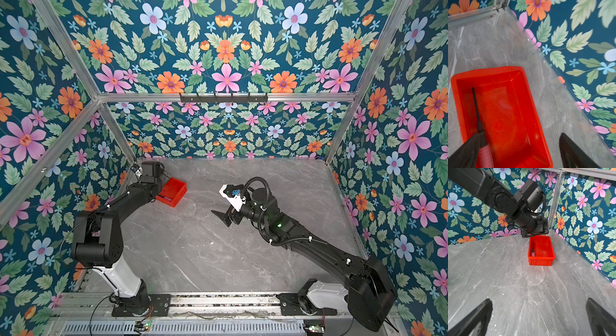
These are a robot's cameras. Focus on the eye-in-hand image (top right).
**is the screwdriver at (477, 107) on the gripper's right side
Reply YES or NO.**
NO

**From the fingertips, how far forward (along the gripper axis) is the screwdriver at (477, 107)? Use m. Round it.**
approx. 0.08 m

